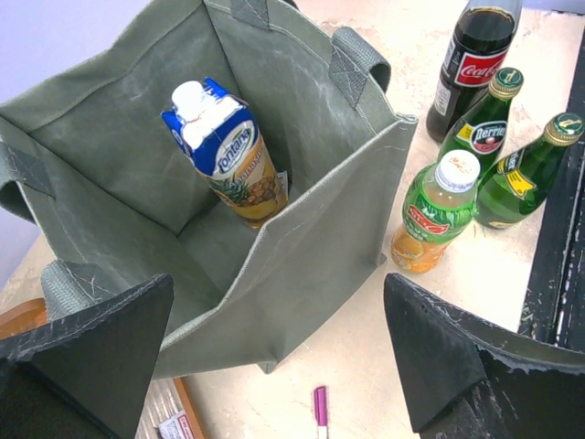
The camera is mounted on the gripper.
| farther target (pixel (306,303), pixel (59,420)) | Pixel (306,303) |
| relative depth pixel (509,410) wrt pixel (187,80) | -29 centimetres |
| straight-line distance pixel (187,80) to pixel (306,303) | 26 centimetres |
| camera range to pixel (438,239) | 34 centimetres |
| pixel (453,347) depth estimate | 9 centimetres |
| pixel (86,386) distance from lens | 9 centimetres |
